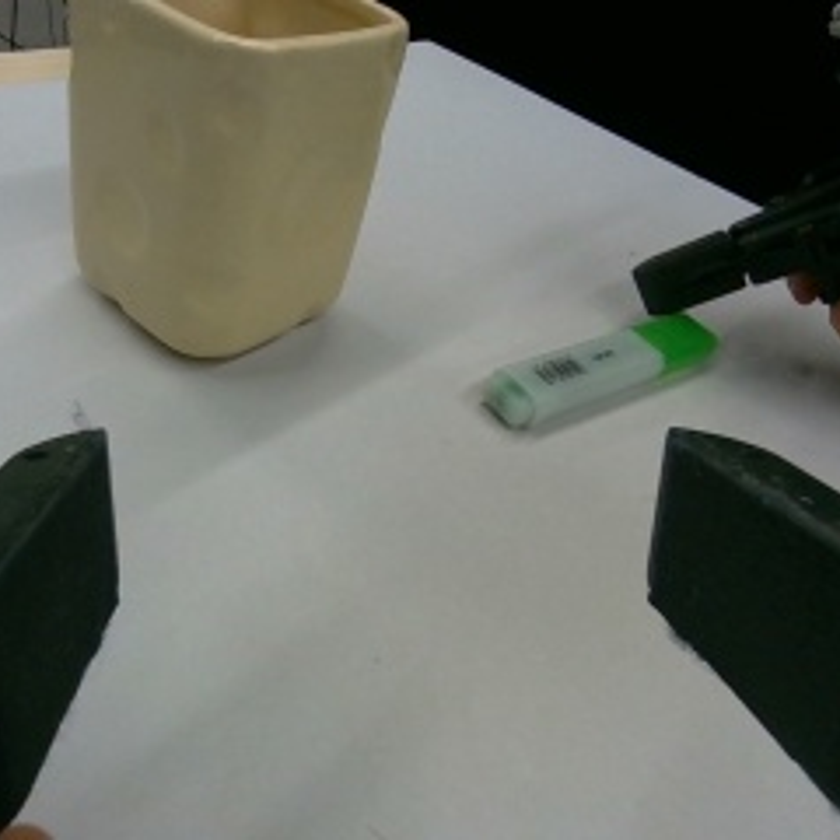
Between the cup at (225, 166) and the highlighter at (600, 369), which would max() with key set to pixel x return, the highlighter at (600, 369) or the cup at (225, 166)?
the highlighter
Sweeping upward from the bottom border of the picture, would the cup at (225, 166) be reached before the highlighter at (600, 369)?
no
